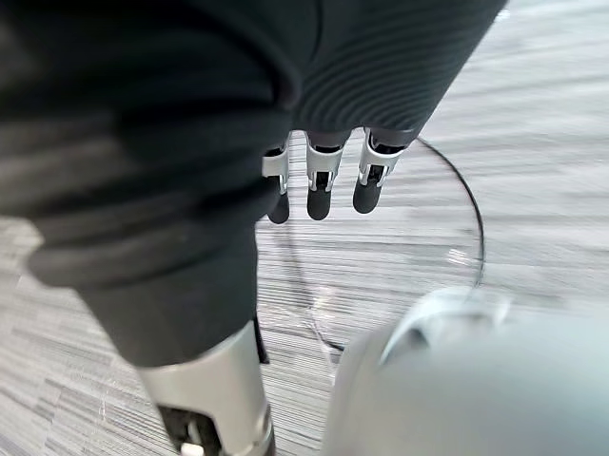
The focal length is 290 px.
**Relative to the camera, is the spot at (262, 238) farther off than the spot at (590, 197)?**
Yep

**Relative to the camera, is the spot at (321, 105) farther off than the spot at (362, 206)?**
Nope

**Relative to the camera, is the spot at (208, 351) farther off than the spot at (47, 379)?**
Nope

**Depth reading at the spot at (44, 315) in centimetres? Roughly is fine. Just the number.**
86

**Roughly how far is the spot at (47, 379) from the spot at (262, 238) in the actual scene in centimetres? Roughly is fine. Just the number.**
73

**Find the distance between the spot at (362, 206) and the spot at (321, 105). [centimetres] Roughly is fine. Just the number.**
11

